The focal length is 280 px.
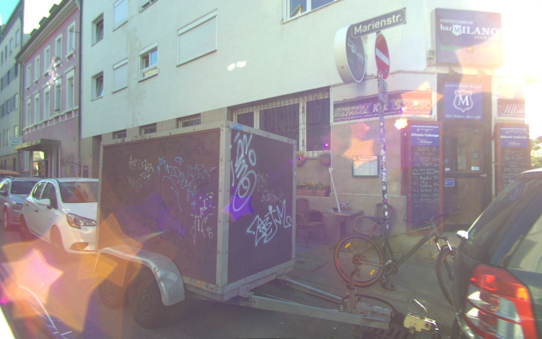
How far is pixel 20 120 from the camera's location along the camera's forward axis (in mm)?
23737

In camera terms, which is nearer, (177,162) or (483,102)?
(177,162)

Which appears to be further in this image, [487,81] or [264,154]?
[487,81]

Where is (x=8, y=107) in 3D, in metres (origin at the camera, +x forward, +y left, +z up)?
(27.82, 25.57, 5.89)

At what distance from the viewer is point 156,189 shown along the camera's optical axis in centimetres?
305

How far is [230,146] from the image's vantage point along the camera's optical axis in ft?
8.53

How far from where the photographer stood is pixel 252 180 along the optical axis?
2.81 meters

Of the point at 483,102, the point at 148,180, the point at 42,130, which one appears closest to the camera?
the point at 148,180

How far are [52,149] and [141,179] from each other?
19.4 m

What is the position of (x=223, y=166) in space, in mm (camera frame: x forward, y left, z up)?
(2539, 388, 15)

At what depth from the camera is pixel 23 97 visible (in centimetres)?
2362

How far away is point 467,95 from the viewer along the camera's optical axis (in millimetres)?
5381

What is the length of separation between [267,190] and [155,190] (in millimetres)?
1240

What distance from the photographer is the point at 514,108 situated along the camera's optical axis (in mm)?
5426

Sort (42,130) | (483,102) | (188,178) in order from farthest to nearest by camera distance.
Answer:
(42,130)
(483,102)
(188,178)

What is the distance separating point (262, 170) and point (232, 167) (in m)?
0.47

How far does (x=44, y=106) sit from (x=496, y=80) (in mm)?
24610

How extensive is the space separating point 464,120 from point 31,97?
2803 cm

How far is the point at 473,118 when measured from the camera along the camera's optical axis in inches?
212

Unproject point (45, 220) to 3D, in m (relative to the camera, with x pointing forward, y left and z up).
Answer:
(5.28, 4.15, -0.95)

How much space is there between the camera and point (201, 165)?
2.72 meters

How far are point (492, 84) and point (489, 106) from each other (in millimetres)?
419
